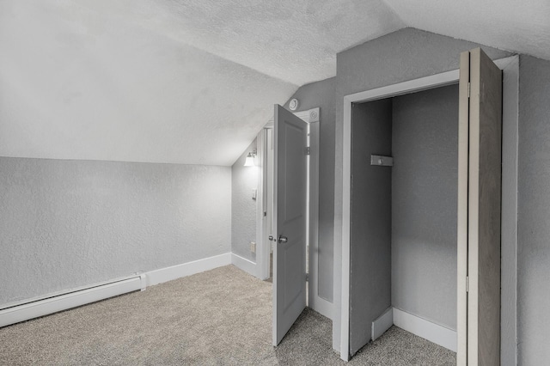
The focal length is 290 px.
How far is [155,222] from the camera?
3354 mm

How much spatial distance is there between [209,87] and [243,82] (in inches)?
12.8

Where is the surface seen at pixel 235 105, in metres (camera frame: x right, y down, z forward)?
(-0.41, -0.80, 2.93)

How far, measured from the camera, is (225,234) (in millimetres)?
4012

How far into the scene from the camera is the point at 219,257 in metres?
3.93

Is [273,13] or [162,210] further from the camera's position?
[162,210]

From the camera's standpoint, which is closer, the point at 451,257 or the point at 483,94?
the point at 483,94

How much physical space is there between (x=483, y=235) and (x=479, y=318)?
0.29m

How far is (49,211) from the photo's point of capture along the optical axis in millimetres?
2656

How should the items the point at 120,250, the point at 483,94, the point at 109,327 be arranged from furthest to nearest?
the point at 120,250
the point at 109,327
the point at 483,94

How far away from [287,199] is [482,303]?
149cm

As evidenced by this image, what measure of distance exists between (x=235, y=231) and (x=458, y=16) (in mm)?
3396

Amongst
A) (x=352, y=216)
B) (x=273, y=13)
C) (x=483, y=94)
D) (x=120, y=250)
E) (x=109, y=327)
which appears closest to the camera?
(x=483, y=94)

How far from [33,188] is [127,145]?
0.87m

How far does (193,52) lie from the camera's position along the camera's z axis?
2.23 meters

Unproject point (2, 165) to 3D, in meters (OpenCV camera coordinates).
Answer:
(-2.31, -0.15, 2.42)

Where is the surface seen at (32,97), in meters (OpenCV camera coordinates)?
(-1.76, -0.62, 2.07)

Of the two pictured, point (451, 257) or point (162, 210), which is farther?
point (162, 210)

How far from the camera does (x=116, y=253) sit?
10.0ft

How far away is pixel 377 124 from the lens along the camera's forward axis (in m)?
2.26

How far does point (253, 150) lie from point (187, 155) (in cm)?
81

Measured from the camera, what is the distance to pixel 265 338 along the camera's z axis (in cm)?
228

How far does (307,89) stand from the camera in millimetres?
2854
